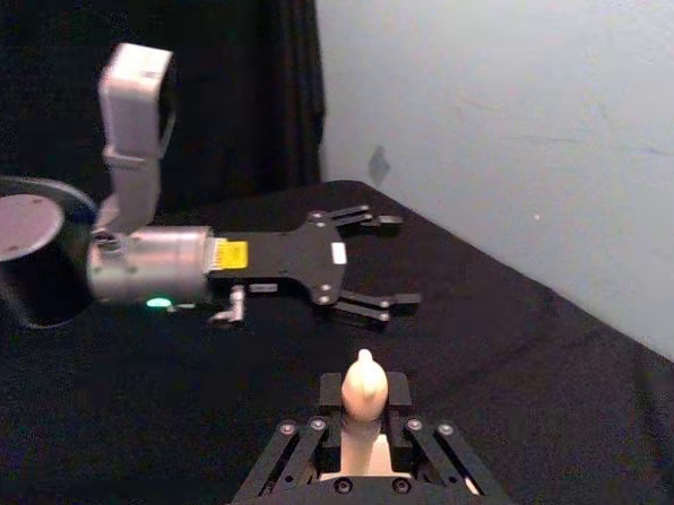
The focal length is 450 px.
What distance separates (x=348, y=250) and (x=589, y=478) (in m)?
0.38

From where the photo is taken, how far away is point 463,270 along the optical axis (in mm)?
545

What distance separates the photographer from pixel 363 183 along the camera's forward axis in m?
0.83

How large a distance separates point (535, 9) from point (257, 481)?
49.7 centimetres

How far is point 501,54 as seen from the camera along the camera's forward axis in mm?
490

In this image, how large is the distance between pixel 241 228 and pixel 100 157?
344mm

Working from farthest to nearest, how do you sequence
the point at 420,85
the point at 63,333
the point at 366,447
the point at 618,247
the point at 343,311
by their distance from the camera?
the point at 420,85, the point at 63,333, the point at 618,247, the point at 343,311, the point at 366,447

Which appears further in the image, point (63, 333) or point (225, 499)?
point (63, 333)

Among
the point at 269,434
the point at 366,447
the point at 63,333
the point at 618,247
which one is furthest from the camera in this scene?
the point at 63,333

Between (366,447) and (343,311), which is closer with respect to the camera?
(366,447)

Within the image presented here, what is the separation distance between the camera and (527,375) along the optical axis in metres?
0.39

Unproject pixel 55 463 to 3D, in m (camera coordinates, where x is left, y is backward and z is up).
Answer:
(0.205, -0.328, -0.155)

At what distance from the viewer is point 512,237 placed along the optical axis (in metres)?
0.54

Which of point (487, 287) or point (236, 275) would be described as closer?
point (236, 275)

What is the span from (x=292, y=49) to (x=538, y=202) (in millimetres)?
566

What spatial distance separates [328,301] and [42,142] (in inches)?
28.20

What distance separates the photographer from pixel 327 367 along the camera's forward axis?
41.4 cm

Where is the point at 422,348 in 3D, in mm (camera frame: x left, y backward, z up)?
(-83, -431, -93)

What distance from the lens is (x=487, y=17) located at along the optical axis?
49.2cm

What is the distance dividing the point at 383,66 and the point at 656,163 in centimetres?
42.9

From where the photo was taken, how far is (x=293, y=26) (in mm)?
820

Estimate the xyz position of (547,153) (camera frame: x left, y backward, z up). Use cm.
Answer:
(-22.5, -46.9, 10.6)

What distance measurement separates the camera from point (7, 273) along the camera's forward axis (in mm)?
262
